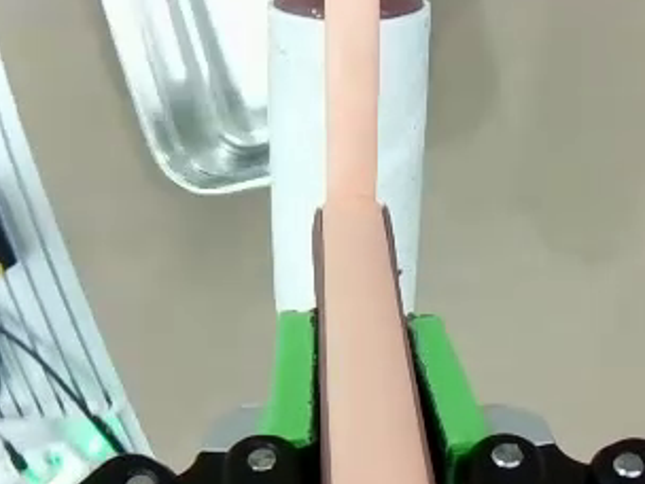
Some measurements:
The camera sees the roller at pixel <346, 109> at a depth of 16.3 cm.
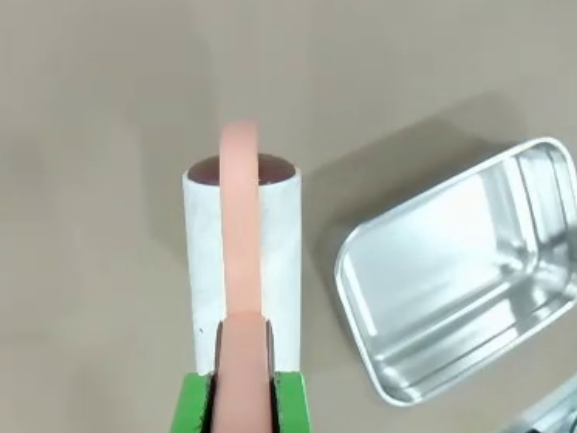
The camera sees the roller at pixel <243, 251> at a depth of 17.3 cm.
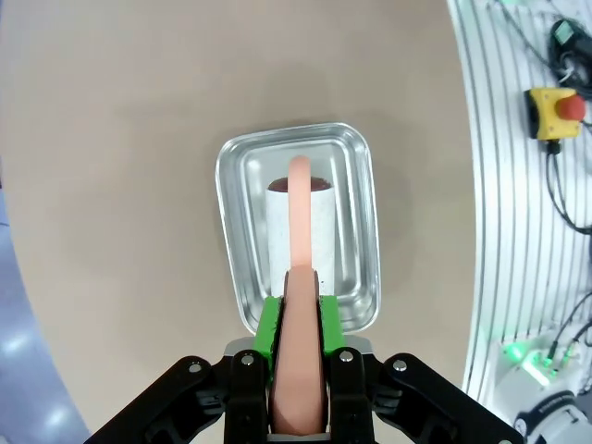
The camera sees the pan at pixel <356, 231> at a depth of 32.4 cm.
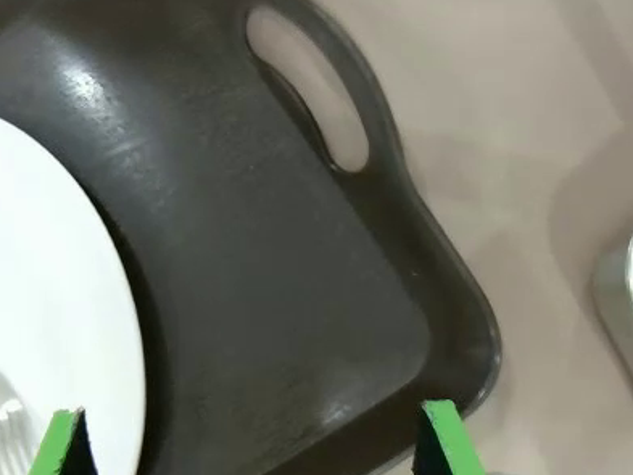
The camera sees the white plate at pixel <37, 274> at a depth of 22.0 cm.
